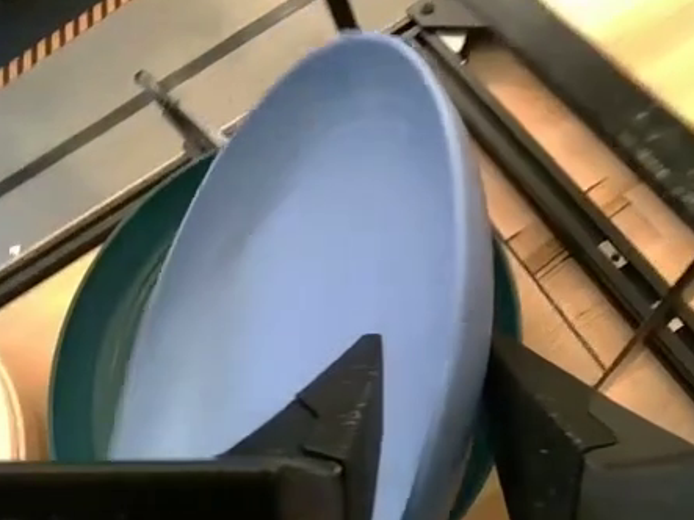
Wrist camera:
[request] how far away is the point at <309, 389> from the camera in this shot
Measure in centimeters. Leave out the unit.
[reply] 7.7
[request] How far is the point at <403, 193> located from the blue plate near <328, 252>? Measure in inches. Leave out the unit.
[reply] 1.8
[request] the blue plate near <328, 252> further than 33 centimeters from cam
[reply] No
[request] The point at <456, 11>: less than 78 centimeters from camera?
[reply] Yes
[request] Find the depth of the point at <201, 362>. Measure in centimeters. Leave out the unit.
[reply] 22.4
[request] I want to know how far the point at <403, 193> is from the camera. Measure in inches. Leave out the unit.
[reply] 5.6
